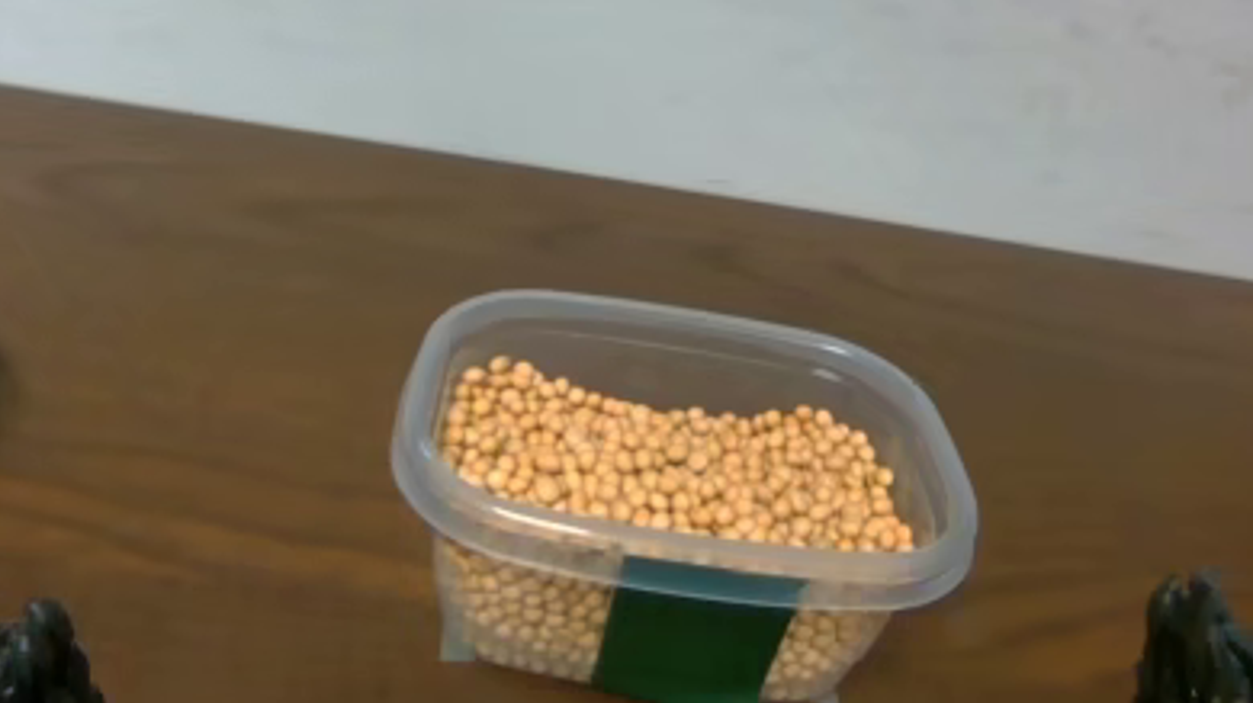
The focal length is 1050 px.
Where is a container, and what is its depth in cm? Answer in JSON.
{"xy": [528, 560], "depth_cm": 25.2}
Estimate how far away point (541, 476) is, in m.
0.29
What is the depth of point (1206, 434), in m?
0.48
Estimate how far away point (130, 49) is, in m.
0.58
